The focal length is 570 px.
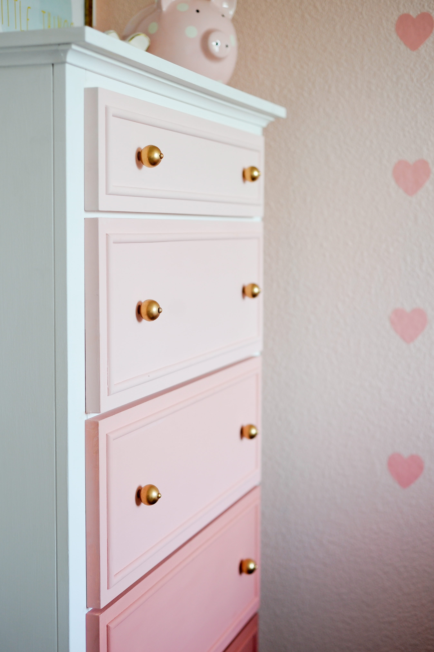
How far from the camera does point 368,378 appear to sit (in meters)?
1.31

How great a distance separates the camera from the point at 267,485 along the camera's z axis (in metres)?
1.44

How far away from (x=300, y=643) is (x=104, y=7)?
5.25 ft

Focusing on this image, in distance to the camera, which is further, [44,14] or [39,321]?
[44,14]

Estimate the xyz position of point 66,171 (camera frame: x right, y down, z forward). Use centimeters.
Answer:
(-18, -18, 68)

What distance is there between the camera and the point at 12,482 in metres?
0.74

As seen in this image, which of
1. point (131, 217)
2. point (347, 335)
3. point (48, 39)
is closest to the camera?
point (48, 39)

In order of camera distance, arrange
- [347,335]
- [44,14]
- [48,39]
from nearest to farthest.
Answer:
[48,39] → [44,14] → [347,335]

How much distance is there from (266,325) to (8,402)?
2.54ft

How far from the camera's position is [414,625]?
130 cm

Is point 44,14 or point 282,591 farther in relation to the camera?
point 282,591

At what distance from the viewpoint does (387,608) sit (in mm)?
1327

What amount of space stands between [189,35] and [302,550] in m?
1.16

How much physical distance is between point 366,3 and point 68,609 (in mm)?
1250

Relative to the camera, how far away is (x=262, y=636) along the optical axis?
1.45 meters

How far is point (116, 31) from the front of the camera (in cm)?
134

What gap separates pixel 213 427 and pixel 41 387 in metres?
0.37

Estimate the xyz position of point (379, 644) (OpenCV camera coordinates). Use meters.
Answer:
(0.38, 0.74, 1.34)

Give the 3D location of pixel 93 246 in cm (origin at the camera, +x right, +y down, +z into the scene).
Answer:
(-15, -10, 72)

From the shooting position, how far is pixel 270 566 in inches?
56.8

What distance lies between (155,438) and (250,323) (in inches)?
14.1

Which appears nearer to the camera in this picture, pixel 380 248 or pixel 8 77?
pixel 8 77

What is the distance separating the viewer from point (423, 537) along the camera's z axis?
4.22 feet
